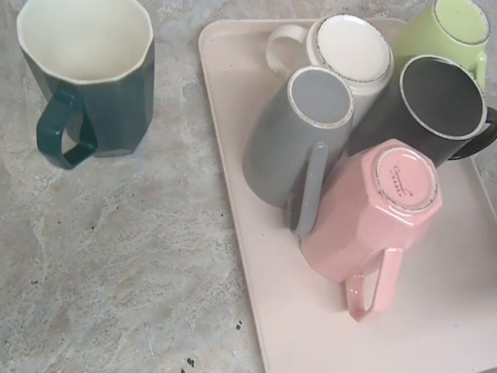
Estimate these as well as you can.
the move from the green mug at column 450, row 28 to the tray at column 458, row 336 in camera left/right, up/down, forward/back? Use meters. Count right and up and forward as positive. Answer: [+0.017, -0.256, +0.020]
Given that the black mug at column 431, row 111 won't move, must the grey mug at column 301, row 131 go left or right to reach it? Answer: right
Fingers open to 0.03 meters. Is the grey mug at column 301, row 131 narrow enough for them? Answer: no
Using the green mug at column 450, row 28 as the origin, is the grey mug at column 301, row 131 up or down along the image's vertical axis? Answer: down
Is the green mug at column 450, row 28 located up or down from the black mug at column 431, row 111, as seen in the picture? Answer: up
